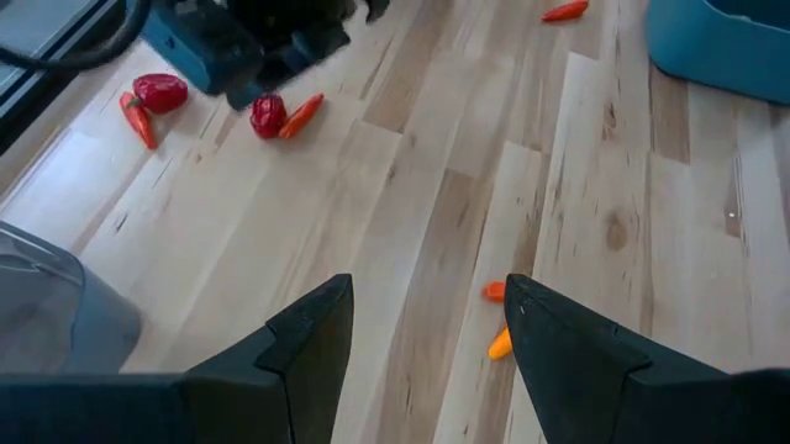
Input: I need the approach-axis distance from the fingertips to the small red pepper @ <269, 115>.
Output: Around 23.1cm.
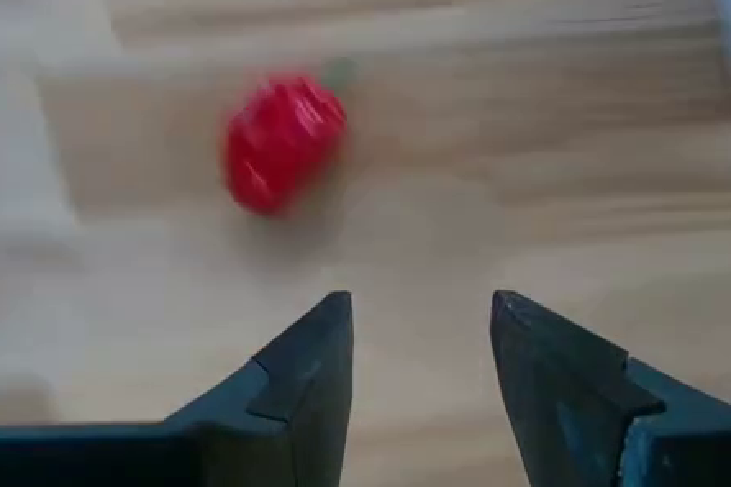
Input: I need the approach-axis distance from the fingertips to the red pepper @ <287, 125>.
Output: Around 3.5cm.
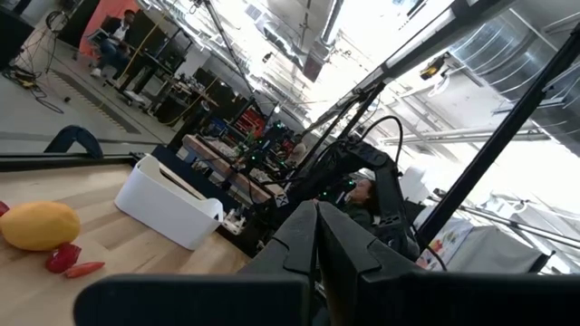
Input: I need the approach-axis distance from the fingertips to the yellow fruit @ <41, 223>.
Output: Around 18.0cm.
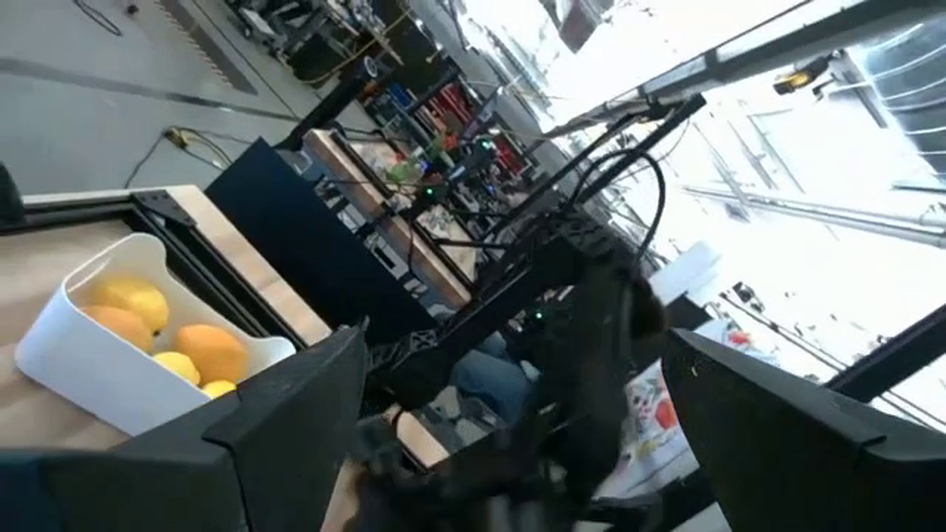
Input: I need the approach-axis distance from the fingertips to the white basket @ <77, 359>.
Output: Around 21.7cm.
